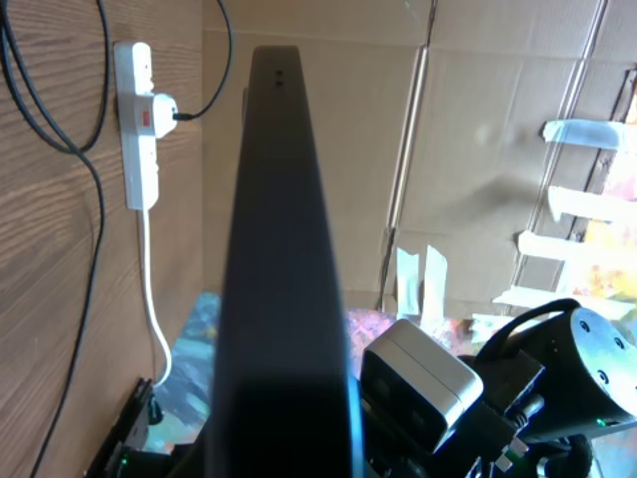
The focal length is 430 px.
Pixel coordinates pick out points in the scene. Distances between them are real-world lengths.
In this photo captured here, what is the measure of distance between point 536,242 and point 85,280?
36.15 inches

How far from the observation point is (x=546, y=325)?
0.234 meters

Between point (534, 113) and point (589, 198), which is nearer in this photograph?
point (534, 113)

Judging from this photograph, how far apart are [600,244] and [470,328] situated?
1.108 feet

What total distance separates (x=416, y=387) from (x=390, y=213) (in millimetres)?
827

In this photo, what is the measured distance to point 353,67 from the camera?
85.9 cm

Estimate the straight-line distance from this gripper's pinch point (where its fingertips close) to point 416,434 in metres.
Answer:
0.108

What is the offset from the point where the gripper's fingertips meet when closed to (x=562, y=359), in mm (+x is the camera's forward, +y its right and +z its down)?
(124, 127, 25)

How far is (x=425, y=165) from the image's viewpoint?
0.932 m

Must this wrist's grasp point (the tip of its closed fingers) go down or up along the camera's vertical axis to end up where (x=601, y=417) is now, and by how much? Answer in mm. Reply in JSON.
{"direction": "down", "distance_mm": 50}

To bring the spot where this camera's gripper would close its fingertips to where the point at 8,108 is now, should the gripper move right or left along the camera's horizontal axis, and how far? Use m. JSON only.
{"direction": "left", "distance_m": 0.232}

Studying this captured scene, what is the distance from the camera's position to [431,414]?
0.164 meters

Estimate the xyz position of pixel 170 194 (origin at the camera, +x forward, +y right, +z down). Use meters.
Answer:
(0.728, -0.256, -0.077)

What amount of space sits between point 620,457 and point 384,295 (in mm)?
838

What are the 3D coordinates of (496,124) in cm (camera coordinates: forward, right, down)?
(89.7, 35.8, -23.2)

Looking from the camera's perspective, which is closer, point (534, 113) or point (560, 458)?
point (560, 458)

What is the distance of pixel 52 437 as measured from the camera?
0.417 meters

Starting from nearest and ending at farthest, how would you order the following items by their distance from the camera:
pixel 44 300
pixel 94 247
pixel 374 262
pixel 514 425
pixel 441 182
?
pixel 514 425 → pixel 44 300 → pixel 94 247 → pixel 441 182 → pixel 374 262

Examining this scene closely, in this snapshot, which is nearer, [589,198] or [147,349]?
[147,349]

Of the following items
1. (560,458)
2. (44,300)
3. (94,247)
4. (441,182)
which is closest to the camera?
(560,458)

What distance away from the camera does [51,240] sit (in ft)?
1.274

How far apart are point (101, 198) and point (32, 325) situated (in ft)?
0.520

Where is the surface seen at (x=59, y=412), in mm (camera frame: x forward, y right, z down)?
(423, -269, 180)

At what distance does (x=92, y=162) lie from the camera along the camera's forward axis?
1.488 feet

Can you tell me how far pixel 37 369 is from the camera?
0.382 m

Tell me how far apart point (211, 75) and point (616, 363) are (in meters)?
0.834

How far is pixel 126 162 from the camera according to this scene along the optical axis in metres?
0.528
